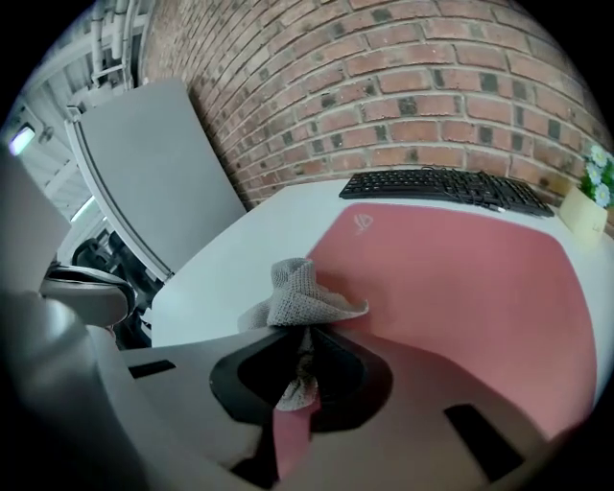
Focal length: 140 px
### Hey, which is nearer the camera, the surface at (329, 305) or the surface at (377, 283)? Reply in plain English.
The surface at (329, 305).

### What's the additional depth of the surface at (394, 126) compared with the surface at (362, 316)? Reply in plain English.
About 12.7 cm.

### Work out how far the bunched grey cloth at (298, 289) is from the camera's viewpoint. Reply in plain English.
Approximately 10.5 cm.

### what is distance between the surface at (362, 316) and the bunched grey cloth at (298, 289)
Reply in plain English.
The distance is about 6.3 cm.

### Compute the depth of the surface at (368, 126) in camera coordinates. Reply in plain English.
Depth: 27.5 cm.

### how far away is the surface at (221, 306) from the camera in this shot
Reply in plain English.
Around 17.7 cm.

